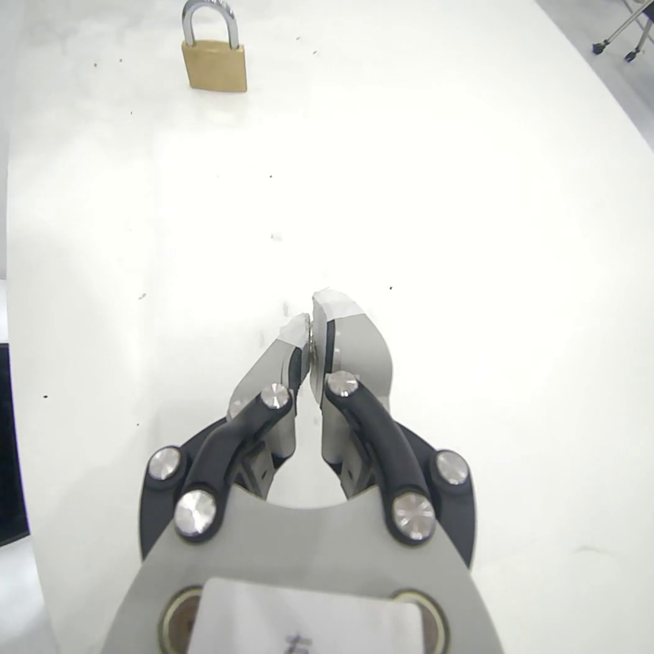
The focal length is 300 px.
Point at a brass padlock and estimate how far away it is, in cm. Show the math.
Location: (214, 64)
Edge pixels: (182, 48), (239, 44)
Apparent span = √((239 − 182)² + (48 − 44)²) = 57 px
True span ≈ 4.2 cm
Distance from the camera = focal length × true span / apparent span = 300 × 4.2 / 57 = 22.1 cm
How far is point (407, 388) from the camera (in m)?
0.175
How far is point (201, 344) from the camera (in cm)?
17.3
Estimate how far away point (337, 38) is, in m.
0.267
